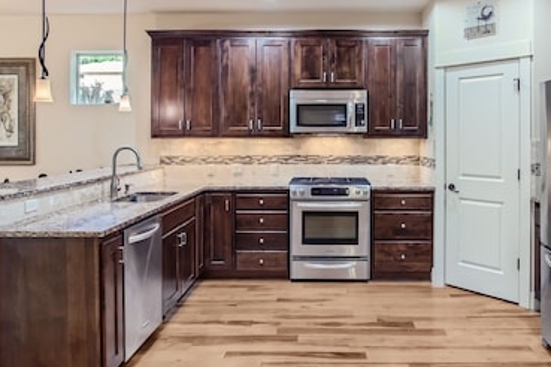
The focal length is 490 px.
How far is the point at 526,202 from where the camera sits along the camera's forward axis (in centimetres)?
393

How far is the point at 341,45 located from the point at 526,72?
1.88m

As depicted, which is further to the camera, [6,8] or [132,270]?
[6,8]

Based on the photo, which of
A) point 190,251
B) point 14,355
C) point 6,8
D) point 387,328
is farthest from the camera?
point 6,8

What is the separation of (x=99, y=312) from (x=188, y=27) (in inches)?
141

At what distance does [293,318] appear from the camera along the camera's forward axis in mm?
3915

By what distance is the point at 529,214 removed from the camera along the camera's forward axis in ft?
12.9

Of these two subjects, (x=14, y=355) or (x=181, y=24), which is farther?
(x=181, y=24)

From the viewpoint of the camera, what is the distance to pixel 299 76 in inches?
200

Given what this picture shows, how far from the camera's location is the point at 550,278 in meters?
3.06

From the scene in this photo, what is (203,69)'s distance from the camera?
520cm

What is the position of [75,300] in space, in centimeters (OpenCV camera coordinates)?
(-104, 61, 274)

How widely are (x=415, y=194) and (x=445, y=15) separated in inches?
68.8

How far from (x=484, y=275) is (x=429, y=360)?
153 centimetres

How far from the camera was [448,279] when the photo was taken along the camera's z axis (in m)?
4.62

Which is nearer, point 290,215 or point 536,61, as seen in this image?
point 536,61

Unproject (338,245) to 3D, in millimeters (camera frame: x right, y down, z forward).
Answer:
(632, 605, 4845)

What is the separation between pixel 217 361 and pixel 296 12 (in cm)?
366

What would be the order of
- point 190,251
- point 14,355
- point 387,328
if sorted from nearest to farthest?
point 14,355 < point 387,328 < point 190,251

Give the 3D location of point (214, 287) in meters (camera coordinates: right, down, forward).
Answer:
(-0.56, 0.98, 4.82)

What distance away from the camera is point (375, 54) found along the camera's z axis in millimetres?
4943

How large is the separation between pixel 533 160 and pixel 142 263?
3113 millimetres

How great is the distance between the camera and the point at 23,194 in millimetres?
3018
